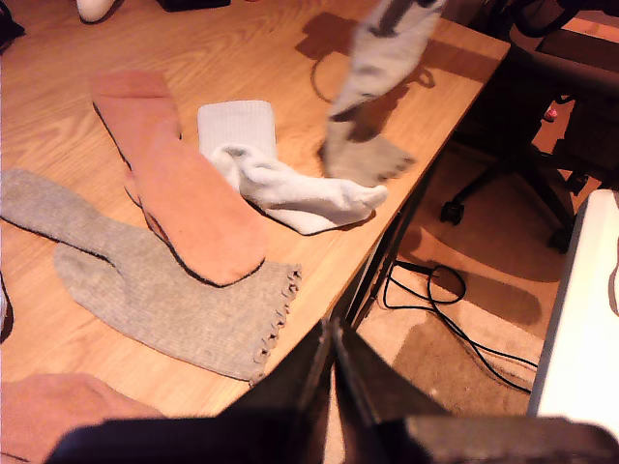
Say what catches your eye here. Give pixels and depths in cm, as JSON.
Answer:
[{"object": "frilly grey-taupe sock", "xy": [146, 280], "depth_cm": 28.9}, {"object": "ribbed blue-white sock", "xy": [281, 185], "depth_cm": 32.9}, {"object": "salmon-pink sock", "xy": [185, 193], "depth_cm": 31.7}]

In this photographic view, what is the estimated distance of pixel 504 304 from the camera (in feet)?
4.224

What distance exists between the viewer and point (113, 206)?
1.089ft

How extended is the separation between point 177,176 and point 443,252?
118.2 cm

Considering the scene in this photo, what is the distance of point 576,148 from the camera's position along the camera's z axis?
1719mm

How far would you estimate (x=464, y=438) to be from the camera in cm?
5.4

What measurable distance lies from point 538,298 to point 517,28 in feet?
2.566

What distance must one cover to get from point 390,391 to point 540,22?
132.7cm

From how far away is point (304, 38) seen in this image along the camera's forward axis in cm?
55.6

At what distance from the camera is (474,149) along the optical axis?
1.710 m

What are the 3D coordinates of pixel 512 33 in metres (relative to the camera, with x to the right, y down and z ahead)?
(0.563, -0.587, 1.264)

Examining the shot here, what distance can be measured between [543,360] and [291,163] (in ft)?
0.837

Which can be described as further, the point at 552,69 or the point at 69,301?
the point at 552,69

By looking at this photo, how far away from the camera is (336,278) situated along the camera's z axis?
0.319 metres

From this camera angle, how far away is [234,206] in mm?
318

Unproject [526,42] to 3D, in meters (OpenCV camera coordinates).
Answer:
(0.582, -0.541, 1.217)

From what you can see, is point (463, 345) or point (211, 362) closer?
point (211, 362)

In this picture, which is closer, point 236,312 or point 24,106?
point 236,312
